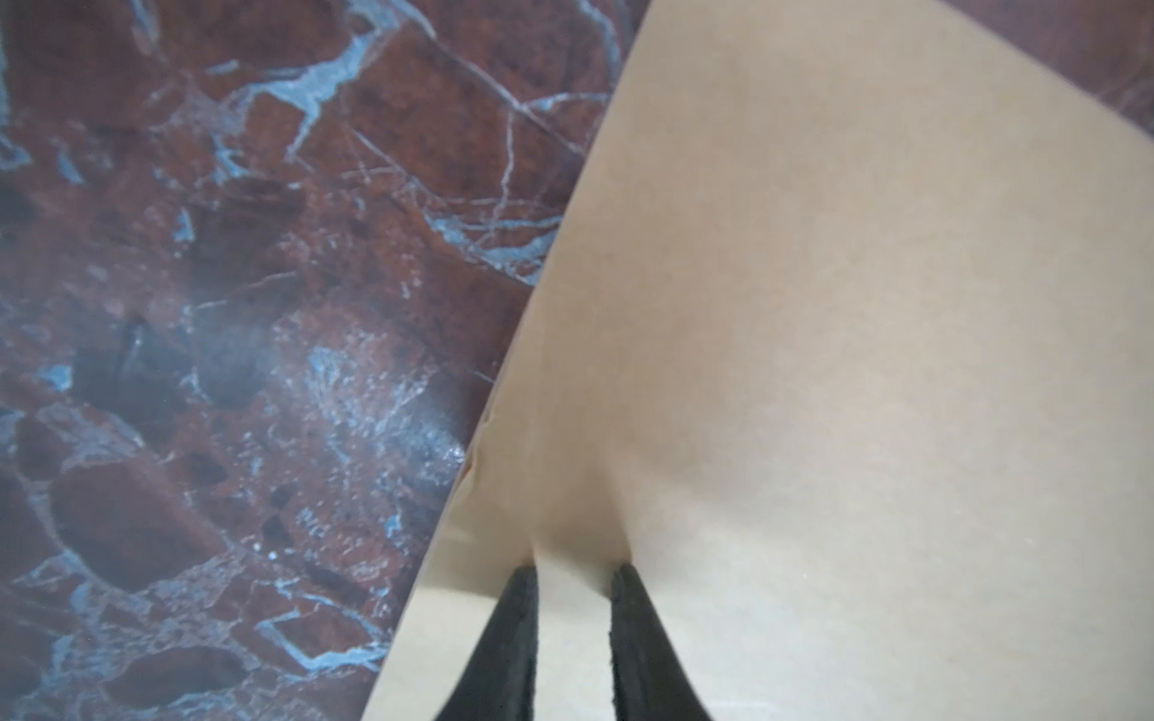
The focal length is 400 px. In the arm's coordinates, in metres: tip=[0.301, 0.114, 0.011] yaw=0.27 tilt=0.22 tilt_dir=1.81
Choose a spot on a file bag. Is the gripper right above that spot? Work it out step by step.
File bag: pixel (811, 311)
Spot straight below the gripper: (575, 586)
Offset right in the picture ≈ 0.046 m
Offset up in the picture ≈ 0.062 m
Picture right, in the arm's axes = (cos(yaw), sin(yaw)) = (cos(0.27), sin(0.27)) = (0.964, 0.267)
Picture up, in the arm's axes = (-sin(yaw), cos(yaw)) = (-0.267, 0.964)
Move = offset right · picture right + offset up · picture up = 0.046 · (0.964, 0.267) + 0.062 · (-0.267, 0.964) = (0.028, 0.072) m
Target = tip + move = (0.301, 0.114) + (0.028, 0.072) = (0.329, 0.186) m
Length of the move = √(0.028² + 0.072²) = 0.077 m
Lined up (within 0.02 m)? 0.077 ≥ 0.02, so no
